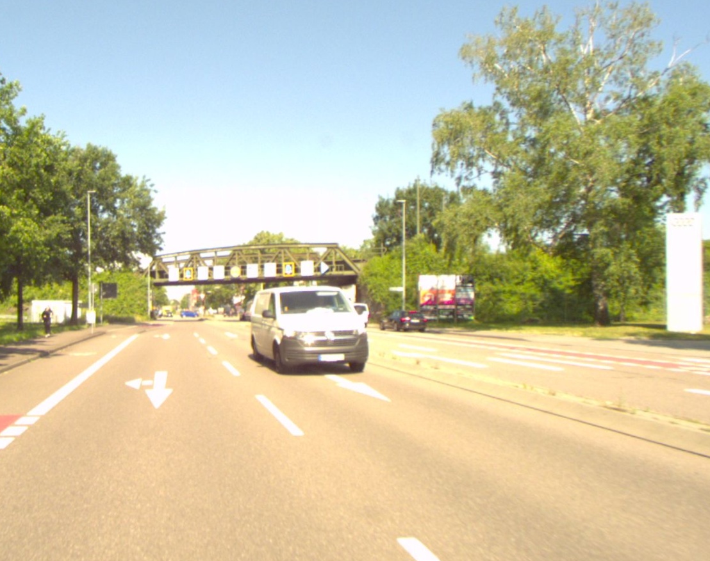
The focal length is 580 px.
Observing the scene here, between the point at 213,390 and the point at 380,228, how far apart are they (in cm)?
7210

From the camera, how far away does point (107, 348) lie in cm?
2116

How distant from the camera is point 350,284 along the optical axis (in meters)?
65.1

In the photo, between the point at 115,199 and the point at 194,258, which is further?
the point at 194,258

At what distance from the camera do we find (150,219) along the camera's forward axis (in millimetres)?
45346

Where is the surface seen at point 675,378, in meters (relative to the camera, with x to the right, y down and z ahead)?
(6.33, 2.15, 15.05)

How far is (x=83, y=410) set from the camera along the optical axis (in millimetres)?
8439

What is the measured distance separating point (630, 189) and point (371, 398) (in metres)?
29.7

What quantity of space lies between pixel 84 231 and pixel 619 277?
37.0m

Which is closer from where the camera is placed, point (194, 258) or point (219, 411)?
point (219, 411)

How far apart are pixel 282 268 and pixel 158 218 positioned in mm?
25102

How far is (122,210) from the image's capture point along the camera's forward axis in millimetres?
44053

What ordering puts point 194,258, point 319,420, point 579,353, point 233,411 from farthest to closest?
1. point 194,258
2. point 579,353
3. point 233,411
4. point 319,420

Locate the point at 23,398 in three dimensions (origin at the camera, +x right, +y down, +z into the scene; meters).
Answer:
(-6.19, 2.20, 9.66)

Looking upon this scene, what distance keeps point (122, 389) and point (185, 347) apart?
11.4 metres

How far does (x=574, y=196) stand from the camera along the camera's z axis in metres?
35.4

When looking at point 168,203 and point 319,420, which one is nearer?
point 319,420

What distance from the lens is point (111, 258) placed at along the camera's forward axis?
46315 millimetres

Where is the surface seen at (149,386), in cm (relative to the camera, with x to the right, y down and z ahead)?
(-419, 216, 1122)

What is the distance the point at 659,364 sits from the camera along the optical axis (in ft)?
63.4

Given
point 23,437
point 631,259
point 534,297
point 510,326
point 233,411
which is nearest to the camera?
point 23,437

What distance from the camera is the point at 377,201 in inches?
3213

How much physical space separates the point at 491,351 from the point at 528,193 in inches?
563
